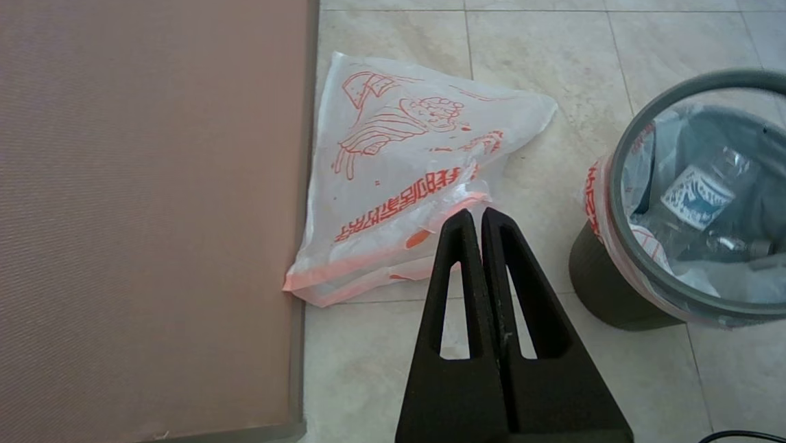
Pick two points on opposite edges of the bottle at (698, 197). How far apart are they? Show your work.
Physical span ≈ 6.5 cm
Opposite edges: (678, 176), (717, 217)
Span in the image = √((717 − 678)² + (217 − 176)²) = 57 px
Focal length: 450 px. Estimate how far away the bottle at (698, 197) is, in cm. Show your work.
Distance = focal length × physical span / span in the image = 450 × 6.5 / 57 = 51.3 cm
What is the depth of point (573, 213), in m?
0.789
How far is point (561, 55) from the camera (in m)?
0.927
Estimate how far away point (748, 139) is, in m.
0.537
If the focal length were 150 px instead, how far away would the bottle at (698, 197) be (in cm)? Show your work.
Distance = focal length × physical span / span in the image = 150 × 6.5 / 57 = 17.1 cm
